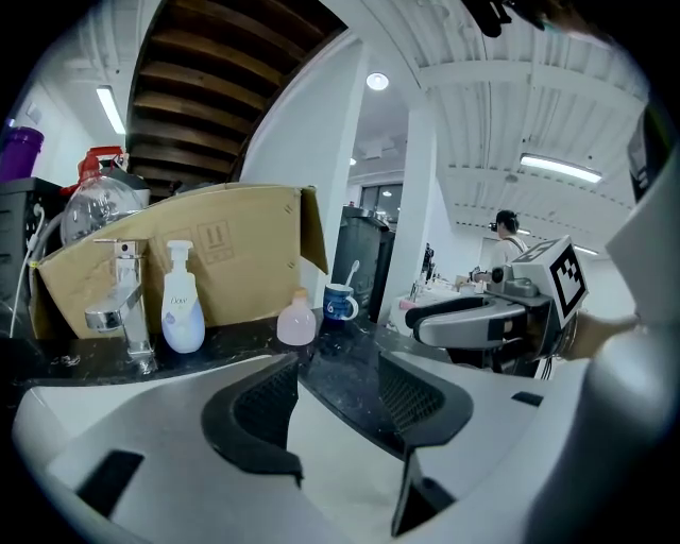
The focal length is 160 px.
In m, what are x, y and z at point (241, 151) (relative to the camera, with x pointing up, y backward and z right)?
(1.334, -1.349, -1.078)

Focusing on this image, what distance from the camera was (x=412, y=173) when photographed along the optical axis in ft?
4.081

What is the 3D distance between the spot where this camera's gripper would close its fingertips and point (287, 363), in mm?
47

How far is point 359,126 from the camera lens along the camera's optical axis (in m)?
3.509

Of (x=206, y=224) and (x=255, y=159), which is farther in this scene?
(x=255, y=159)

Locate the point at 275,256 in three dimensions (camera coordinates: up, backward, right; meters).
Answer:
(0.033, -0.319, -0.134)

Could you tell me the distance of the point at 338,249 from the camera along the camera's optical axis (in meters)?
1.005

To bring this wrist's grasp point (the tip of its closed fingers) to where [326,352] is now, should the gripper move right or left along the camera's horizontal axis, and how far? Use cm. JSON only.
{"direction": "left", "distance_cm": 3.3}

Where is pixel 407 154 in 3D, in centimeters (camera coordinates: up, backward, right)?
(112.9, -126.3, 64.4)

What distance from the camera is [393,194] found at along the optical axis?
5.709 meters

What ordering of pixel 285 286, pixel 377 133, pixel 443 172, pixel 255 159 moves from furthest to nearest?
pixel 377 133 → pixel 443 172 → pixel 255 159 → pixel 285 286

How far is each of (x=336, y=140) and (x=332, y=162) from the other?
0.129m

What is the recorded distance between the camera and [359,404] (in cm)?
17.4

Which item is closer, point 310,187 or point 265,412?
point 265,412

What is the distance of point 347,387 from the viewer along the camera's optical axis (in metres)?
0.203

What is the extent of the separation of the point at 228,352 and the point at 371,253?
42.58 inches

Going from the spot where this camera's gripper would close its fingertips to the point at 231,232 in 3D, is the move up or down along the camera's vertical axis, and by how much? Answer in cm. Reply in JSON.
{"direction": "up", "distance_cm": 12.3}

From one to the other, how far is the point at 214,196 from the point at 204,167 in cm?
208.4

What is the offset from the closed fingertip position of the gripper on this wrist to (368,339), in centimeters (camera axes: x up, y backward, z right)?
(-10.1, -24.0, 5.7)

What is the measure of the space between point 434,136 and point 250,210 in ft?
6.067

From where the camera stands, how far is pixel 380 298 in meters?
1.614

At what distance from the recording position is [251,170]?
1486mm

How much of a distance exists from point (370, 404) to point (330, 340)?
0.163m

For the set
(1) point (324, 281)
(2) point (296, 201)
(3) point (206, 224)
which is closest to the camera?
(3) point (206, 224)

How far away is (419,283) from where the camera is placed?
43.12 inches

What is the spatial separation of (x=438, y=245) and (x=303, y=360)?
6.696m

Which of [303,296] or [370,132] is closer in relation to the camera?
[303,296]
